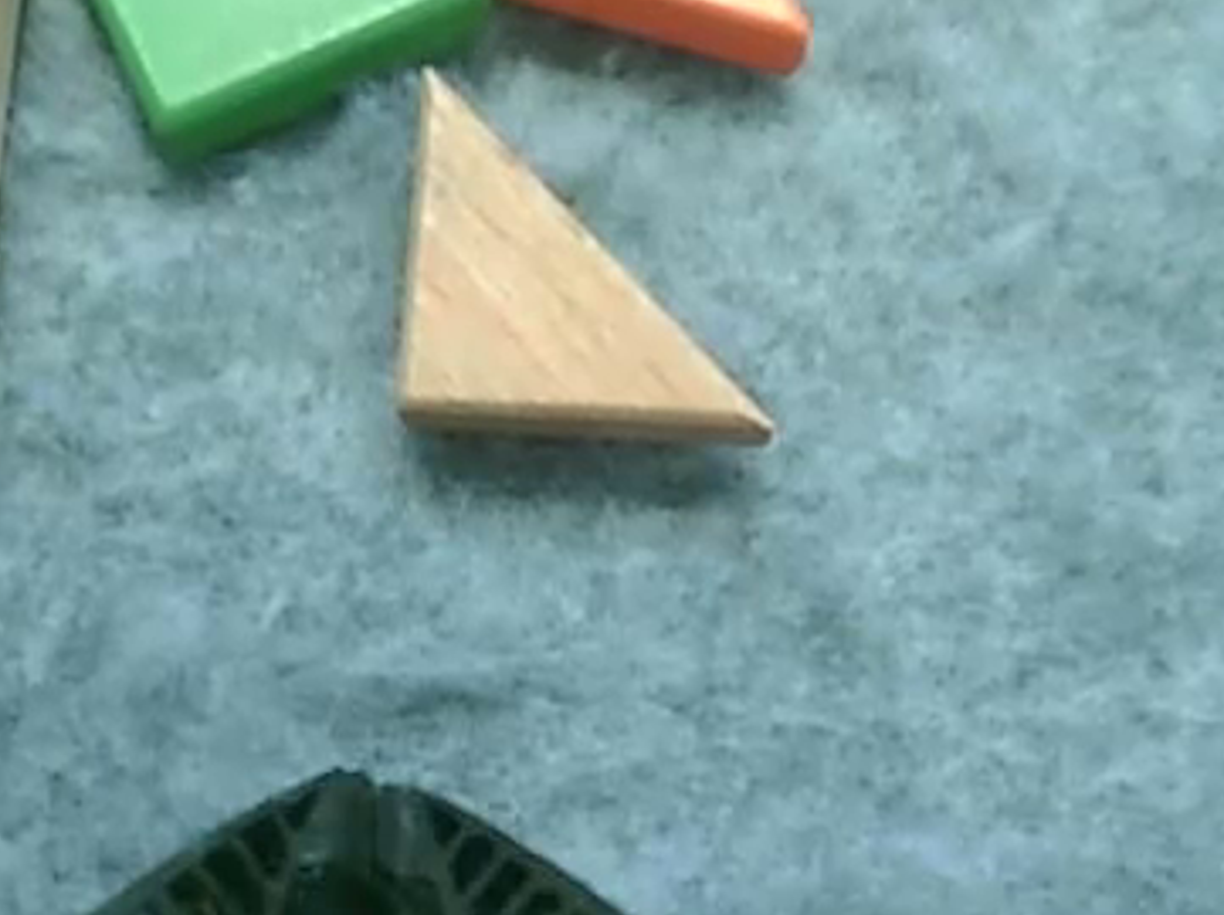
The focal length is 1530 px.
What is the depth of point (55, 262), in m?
0.16
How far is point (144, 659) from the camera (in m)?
0.15
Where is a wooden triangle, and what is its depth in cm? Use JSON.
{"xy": [537, 333], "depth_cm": 14.3}
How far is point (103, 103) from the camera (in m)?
0.16
